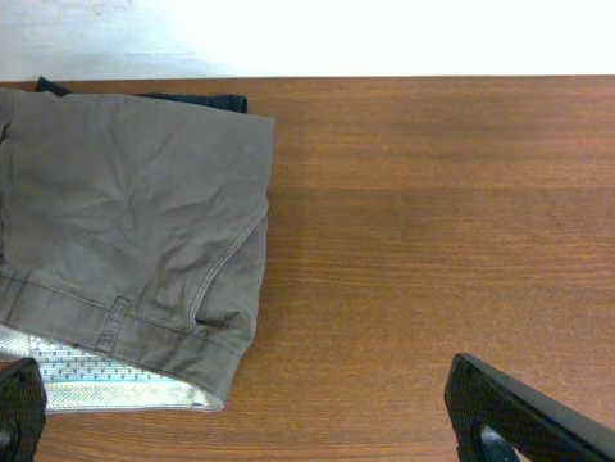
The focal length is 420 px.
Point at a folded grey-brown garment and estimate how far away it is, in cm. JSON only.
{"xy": [105, 204], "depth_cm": 35.1}
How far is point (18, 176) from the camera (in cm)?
35.0
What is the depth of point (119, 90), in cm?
50.0
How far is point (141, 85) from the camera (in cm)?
50.3
